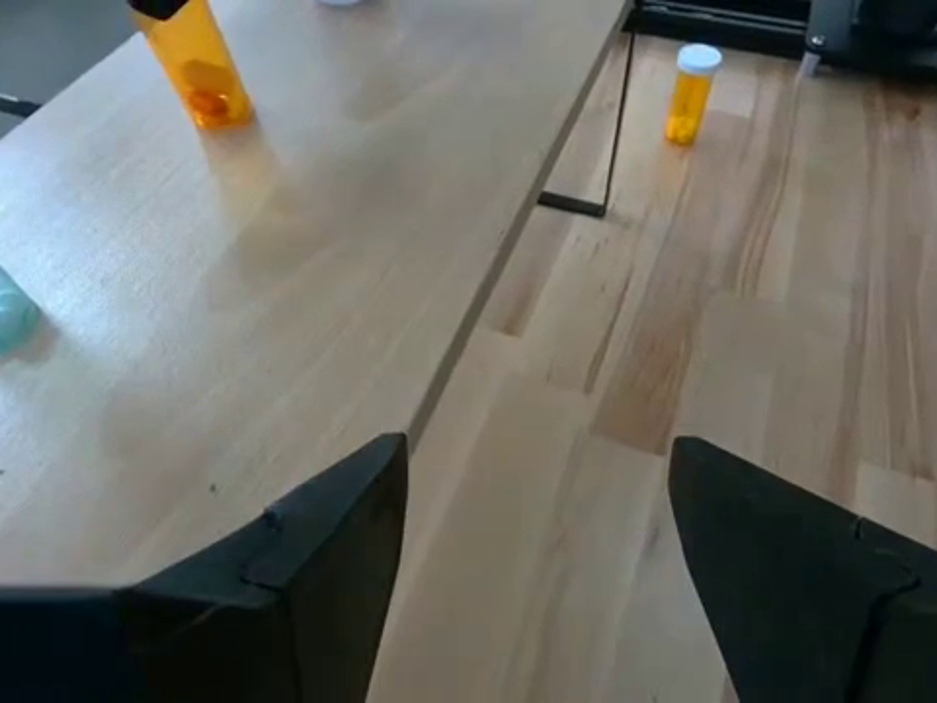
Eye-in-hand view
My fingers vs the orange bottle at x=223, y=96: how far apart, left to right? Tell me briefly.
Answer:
Just about 108 millimeters to the left.
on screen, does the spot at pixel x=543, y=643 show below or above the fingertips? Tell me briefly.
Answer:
In the photo, the spot at pixel x=543, y=643 is below the fingertips.
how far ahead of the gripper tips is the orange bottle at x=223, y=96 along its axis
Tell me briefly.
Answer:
About 148 millimeters, forward only.
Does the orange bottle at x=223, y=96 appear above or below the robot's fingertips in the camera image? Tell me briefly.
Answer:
In the camera image, the orange bottle at x=223, y=96 is above the robot's fingertips.
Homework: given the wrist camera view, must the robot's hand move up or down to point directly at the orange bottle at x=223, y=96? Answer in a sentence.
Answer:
Shift up, then it points at the orange bottle at x=223, y=96.
